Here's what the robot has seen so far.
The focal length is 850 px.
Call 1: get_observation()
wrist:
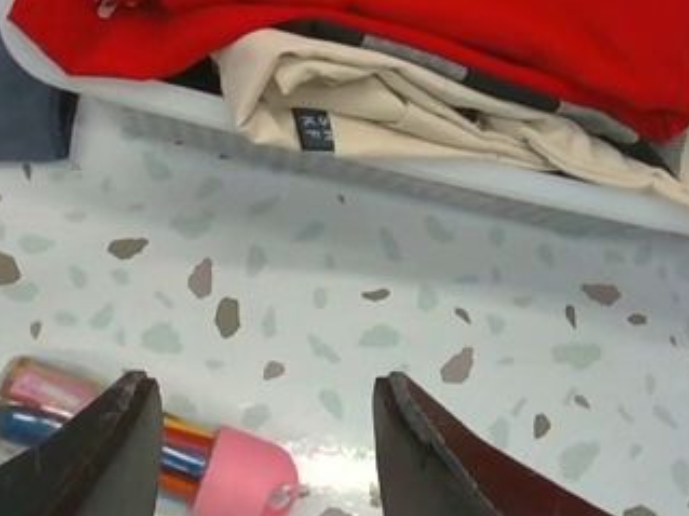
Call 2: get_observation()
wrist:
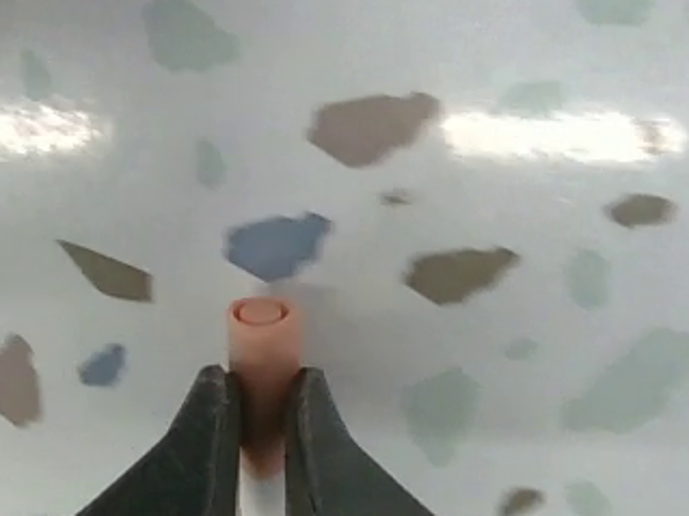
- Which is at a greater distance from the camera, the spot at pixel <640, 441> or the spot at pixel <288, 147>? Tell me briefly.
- Farther: the spot at pixel <640, 441>
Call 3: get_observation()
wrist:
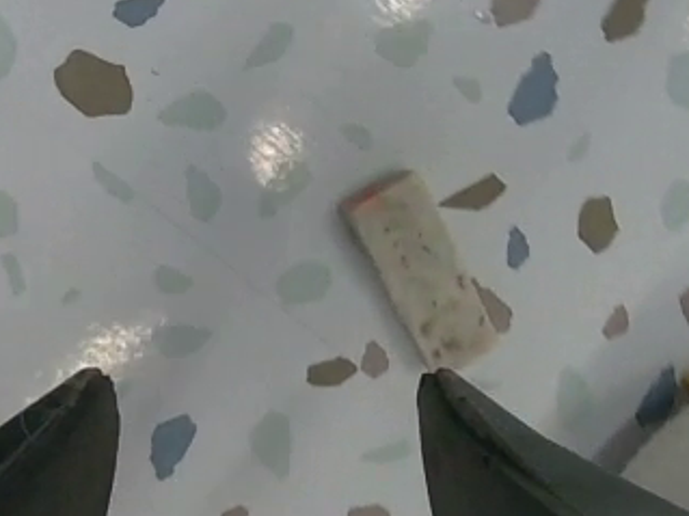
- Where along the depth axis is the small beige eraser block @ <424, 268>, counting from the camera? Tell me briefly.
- Roughly 0.220 m from the viewpoint.
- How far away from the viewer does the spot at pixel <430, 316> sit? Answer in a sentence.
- Its depth is about 0.223 m.
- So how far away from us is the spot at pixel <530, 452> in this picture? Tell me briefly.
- Maybe 0.105 m.
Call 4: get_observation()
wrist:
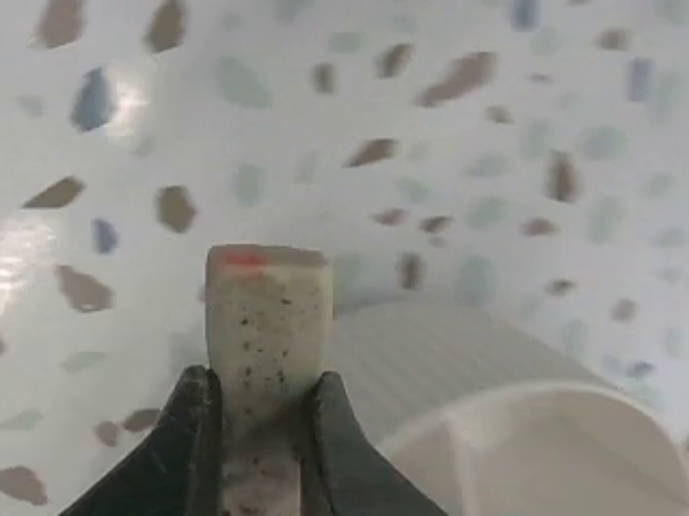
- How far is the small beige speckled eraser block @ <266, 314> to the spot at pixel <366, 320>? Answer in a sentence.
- They're about 0.140 m apart.
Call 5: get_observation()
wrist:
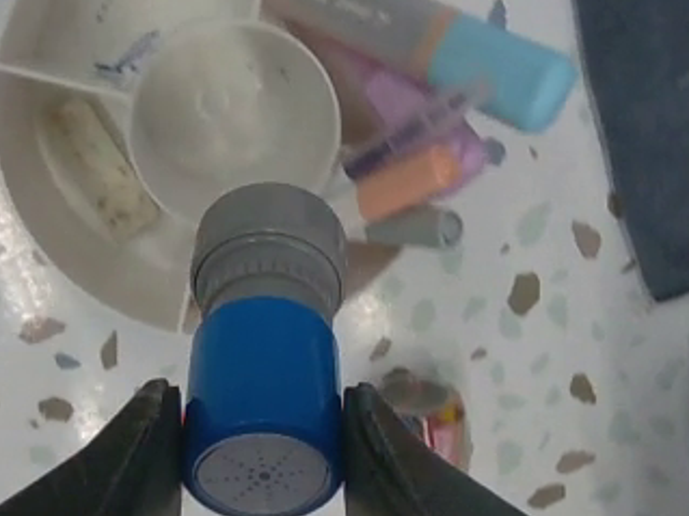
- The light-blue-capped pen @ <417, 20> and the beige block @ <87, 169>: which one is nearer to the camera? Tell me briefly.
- Should be the light-blue-capped pen.
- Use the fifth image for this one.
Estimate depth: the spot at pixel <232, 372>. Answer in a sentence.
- The depth is 0.133 m.
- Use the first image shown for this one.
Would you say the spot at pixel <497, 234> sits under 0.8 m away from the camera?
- Yes.
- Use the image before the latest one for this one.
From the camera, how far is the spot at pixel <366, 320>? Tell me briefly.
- Estimated at 0.269 m.
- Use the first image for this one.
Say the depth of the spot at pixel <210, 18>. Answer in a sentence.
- It's roughly 0.314 m from the lens.
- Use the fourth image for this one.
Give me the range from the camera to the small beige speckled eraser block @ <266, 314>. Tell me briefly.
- About 0.131 m from the camera.
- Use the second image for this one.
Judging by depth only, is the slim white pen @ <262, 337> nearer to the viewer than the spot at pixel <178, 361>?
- Yes.
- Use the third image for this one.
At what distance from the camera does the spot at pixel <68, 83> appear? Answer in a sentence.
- I'd say 0.198 m.
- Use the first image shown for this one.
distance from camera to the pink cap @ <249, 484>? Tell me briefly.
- Around 0.345 m.
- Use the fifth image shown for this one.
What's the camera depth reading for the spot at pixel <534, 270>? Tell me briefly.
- About 0.407 m from the camera.
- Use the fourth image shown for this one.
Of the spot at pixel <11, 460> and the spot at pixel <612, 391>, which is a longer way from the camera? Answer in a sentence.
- My answer is the spot at pixel <11, 460>.
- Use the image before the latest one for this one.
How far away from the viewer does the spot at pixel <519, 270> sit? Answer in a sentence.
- I'd estimate 0.330 m.
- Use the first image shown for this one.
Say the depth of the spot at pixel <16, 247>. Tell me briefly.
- About 0.401 m.
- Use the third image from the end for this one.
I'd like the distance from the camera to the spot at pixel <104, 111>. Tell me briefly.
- Roughly 0.201 m.
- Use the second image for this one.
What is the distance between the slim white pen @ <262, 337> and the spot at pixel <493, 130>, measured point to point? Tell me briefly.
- 0.050 m or so.
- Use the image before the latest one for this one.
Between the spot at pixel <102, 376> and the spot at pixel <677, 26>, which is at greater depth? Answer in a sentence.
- The spot at pixel <677, 26> is further.
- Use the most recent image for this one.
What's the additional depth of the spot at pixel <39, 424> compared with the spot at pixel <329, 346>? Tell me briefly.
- Estimated 0.232 m.
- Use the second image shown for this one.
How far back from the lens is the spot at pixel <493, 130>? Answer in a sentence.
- It's about 0.140 m away.
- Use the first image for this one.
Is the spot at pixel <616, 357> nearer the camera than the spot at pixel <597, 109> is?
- No.
